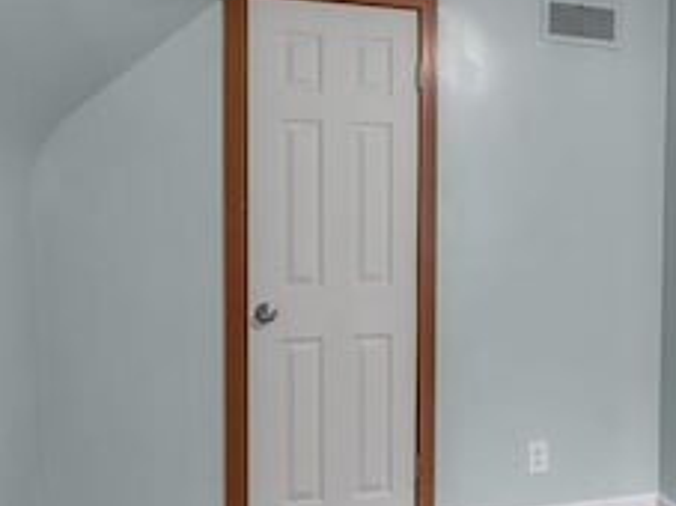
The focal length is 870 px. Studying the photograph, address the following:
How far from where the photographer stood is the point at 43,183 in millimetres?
3157

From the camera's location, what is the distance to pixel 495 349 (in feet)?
11.1

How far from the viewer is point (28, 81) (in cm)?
236

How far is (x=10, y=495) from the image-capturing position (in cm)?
267

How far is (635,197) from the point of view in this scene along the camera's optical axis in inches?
134

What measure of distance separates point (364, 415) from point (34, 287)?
1150mm

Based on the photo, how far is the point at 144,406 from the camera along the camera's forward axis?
10.6ft

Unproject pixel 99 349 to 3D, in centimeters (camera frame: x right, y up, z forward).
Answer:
(-73, -32, 322)

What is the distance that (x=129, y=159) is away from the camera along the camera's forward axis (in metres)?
3.18

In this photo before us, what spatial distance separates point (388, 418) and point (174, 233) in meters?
1.00

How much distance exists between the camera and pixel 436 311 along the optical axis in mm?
3328

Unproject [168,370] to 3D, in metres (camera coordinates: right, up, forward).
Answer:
(-0.53, -0.40, 3.24)

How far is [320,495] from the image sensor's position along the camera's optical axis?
333cm

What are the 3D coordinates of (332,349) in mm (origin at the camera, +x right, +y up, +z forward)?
(3, -353, 3307)

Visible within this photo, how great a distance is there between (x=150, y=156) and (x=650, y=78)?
6.21 feet

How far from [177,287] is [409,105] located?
40.3 inches

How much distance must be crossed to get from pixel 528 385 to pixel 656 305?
0.64 meters

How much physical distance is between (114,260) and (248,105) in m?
0.68
